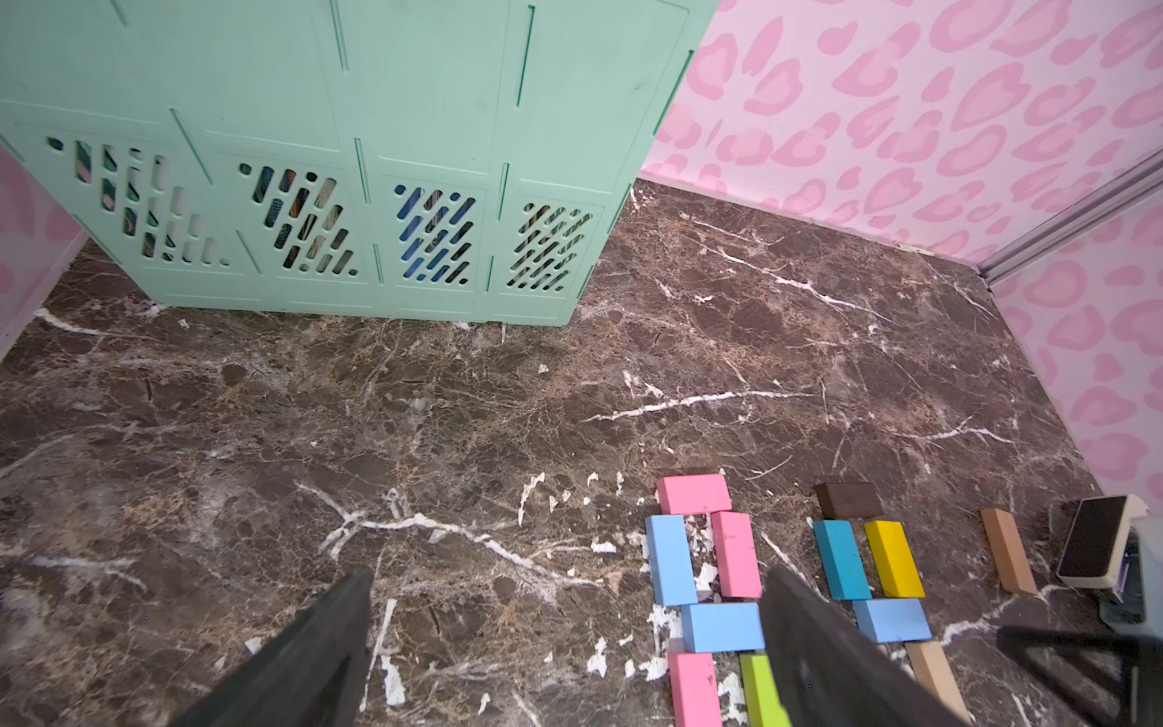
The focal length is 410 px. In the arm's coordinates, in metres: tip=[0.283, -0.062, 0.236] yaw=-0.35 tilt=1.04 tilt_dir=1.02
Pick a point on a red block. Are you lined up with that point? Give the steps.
Red block: at (741, 584)
Spot straight below the gripper: (467, 614)
Error right in the picture: about 0.208 m
Error up in the picture: about 0.019 m
Picture right, in the arm's axes = (cos(yaw), sin(yaw)) = (cos(-0.35), sin(-0.35)) = (0.939, -0.343)
Picture up, in the arm's axes = (-sin(yaw), cos(yaw)) = (0.343, 0.939)
Move = error right * picture right + error up * picture up = 0.208 * (0.939, -0.343) + 0.019 * (0.343, 0.939) = (0.202, -0.054) m
Goal = tip + move = (0.283, -0.062) + (0.202, -0.054) = (0.485, -0.116) m
Distance to move = sqrt(0.202^2 + (-0.054)^2) = 0.209 m
Lined up (within 0.02 m)? 0.209 >= 0.02, so no
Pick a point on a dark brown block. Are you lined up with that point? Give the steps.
Dark brown block: at (845, 498)
Spot straight below the gripper: (467, 614)
Error right in the picture: about 0.349 m
Error up in the picture: about 0.091 m
Picture right, in the arm's axes = (cos(yaw), sin(yaw)) = (cos(-0.35), sin(-0.35)) = (0.939, -0.343)
Picture up, in the arm's axes = (-sin(yaw), cos(yaw)) = (0.343, 0.939)
Move = error right * picture right + error up * picture up = 0.349 * (0.939, -0.343) + 0.091 * (0.343, 0.939) = (0.359, -0.034) m
Goal = tip + move = (0.283, -0.062) + (0.359, -0.034) = (0.642, -0.096) m
Distance to move = sqrt(0.359^2 + (-0.034)^2) = 0.361 m
Lined up (within 0.02 m)? 0.361 >= 0.02, so no
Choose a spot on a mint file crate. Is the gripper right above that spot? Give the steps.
Mint file crate: at (365, 157)
Spot straight below the gripper: (467, 614)
Error right in the picture: about -0.097 m
Error up in the picture: about 0.206 m
Picture right, in the arm's axes = (cos(yaw), sin(yaw)) = (cos(-0.35), sin(-0.35)) = (0.939, -0.343)
Picture up, in the arm's axes = (-sin(yaw), cos(yaw)) = (0.343, 0.939)
Move = error right * picture right + error up * picture up = -0.097 * (0.939, -0.343) + 0.206 * (0.343, 0.939) = (-0.020, 0.227) m
Goal = tip + move = (0.283, -0.062) + (-0.020, 0.227) = (0.263, 0.165) m
Distance to move = sqrt((-0.020)^2 + 0.227^2) = 0.228 m
Lined up (within 0.02 m)? 0.228 >= 0.02, so no
